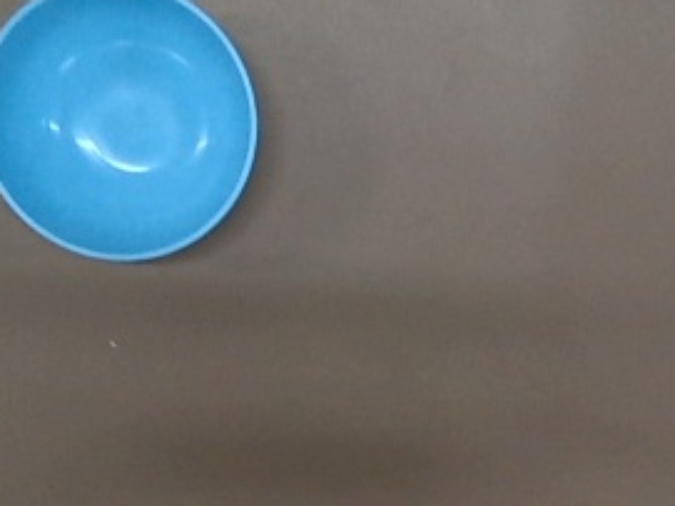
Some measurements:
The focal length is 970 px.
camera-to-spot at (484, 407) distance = 552 mm
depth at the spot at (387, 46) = 524 mm
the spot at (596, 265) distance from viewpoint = 542 mm
